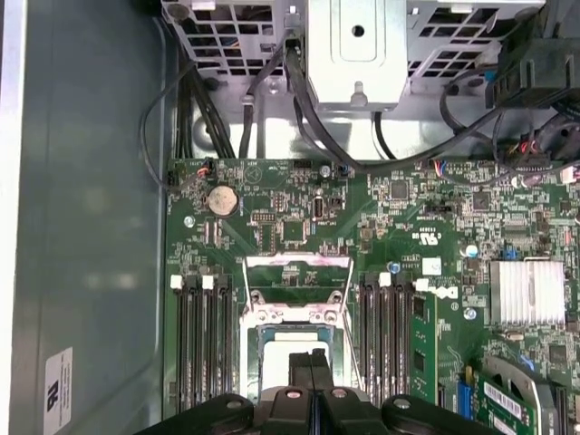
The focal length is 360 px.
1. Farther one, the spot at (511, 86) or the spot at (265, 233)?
spot at (265, 233)
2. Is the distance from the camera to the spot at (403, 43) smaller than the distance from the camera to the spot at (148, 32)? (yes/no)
yes
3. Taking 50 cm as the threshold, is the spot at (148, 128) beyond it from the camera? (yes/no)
no
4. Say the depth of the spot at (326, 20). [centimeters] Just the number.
17.4
